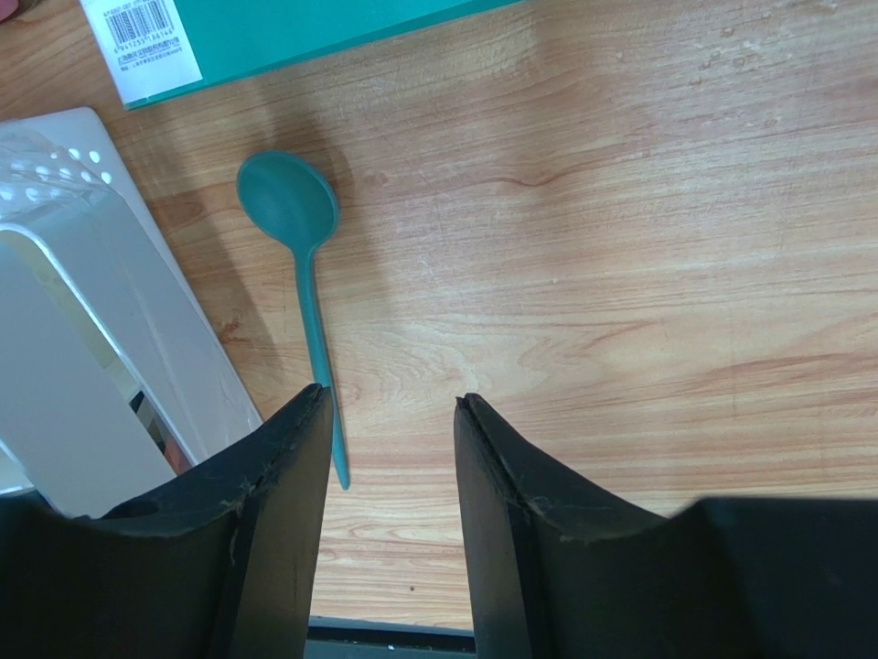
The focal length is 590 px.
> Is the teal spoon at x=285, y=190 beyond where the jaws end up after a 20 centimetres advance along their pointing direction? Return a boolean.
False
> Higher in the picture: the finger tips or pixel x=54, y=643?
The finger tips are higher in the picture.
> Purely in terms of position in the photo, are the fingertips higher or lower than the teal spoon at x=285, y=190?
The fingertips are lower in the photo.
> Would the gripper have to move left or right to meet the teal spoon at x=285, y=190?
Easy: left.
